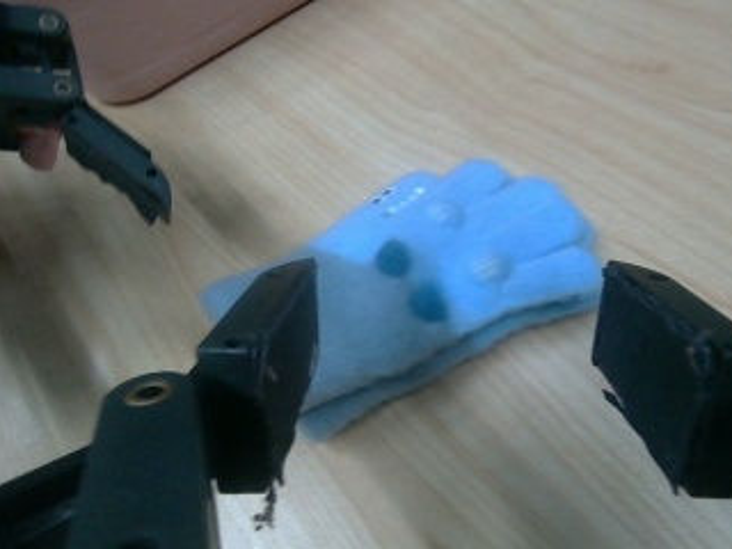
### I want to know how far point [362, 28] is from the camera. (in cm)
Estimated at 29.1 centimetres.

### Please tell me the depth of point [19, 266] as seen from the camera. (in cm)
Depth: 24.3 centimetres.

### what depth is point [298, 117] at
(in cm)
Approximately 25.9 centimetres.

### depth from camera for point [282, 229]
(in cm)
About 22.3 centimetres from the camera.

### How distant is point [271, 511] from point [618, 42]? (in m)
Approximately 0.266 metres.

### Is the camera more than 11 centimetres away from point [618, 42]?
yes

